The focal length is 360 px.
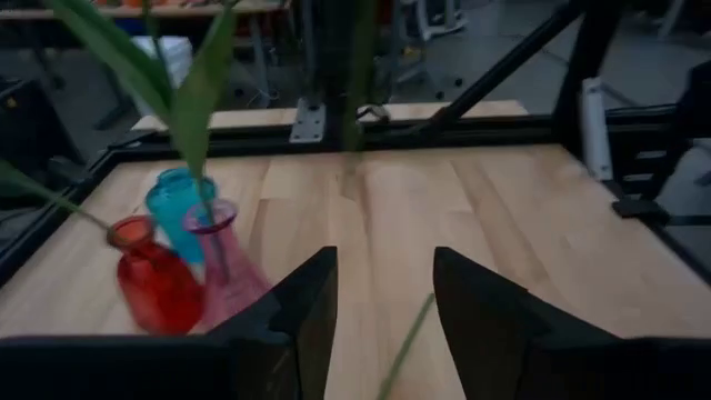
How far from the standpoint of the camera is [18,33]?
2931 mm

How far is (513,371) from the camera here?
0.209 ft

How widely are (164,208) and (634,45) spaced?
4689 millimetres

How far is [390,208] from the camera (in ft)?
1.516

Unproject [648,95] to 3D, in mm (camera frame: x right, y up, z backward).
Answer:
(2116, 787, -2593)

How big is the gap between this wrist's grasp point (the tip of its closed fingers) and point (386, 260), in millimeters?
286

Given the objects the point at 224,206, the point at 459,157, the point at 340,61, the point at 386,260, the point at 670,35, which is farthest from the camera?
the point at 670,35

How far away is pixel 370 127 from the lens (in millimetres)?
604

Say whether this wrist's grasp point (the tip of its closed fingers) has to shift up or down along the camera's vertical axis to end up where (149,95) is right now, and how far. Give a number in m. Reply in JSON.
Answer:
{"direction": "up", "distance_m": 0.068}

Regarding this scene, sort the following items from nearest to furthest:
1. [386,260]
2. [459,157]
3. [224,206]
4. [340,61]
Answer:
[224,206] → [386,260] → [340,61] → [459,157]

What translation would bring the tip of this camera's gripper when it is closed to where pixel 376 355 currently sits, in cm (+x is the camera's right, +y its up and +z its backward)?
(0.5, -11.0, -19.6)

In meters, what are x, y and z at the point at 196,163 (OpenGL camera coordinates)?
(-0.086, 0.021, -0.189)

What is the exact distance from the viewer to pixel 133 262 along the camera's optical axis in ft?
0.935

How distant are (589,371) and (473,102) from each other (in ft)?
1.814

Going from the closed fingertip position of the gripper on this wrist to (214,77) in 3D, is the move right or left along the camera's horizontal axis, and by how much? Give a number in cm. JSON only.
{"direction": "left", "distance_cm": 7.1}

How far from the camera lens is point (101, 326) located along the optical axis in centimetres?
33.3

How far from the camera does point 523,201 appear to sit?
0.468 meters

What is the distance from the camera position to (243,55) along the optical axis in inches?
115.28

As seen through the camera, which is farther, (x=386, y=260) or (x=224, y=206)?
(x=386, y=260)

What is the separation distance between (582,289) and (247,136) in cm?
51.5

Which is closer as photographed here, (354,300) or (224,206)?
(224,206)

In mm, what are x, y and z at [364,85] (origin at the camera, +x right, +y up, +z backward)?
(10, 172, -524)

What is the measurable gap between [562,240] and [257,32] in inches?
106.32

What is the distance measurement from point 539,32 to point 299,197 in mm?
405

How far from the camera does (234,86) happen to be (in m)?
2.999

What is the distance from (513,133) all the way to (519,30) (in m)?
3.955

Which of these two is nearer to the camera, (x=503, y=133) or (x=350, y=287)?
(x=350, y=287)
